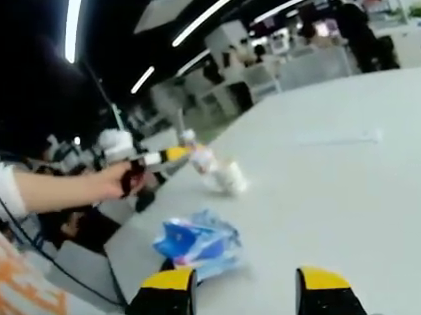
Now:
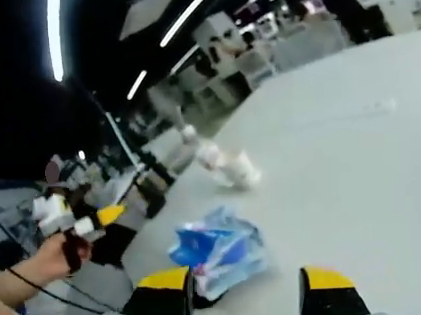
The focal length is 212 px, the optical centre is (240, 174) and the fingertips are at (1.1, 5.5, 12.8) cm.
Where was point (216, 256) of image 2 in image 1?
[196, 250]
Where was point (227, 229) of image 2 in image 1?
[210, 228]
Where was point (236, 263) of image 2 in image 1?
[213, 258]
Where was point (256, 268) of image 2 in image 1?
[230, 264]
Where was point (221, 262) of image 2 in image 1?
[200, 255]
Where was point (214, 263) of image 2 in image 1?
[194, 255]
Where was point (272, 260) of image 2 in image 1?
[246, 259]
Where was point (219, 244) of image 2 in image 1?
[201, 240]
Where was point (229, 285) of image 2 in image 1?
[203, 277]
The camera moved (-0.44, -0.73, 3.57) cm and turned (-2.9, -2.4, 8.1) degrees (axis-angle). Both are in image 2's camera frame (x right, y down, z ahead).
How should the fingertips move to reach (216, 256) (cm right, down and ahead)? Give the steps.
Match in image 1: (196, 250)
Lens distortion: too large to triangulate
Depth by eye ≈ 29.1 cm
Right of the camera ≈ -3.5 cm
Down from the camera ≈ 12.0 cm
From the fingertips = (right, down, depth) - fingertips = (-3.5, 12.0, 29.1) - (1.1, 5.5, 12.8) = (-4.6, 6.5, 16.3) cm
If I closed now, would that point be between the fingertips? no
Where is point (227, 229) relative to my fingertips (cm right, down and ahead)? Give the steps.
Match in image 1: (210, 228)
Lens distortion: small
With the camera's turn undone = (210, 228) rotated by (2.9, 2.4, -8.1) degrees = (226, 220)
Shift in y = 220 - 229 = -9 px, too small to triangulate
Depth by eye ≈ 37.6 cm
Right of the camera ≈ -2.4 cm
Down from the camera ≈ 10.1 cm
From the fingertips = (right, down, depth) - fingertips = (-2.4, 10.1, 37.6) - (1.1, 5.5, 12.8) = (-3.5, 4.6, 24.8) cm
If I closed now, would that point be between the fingertips? no
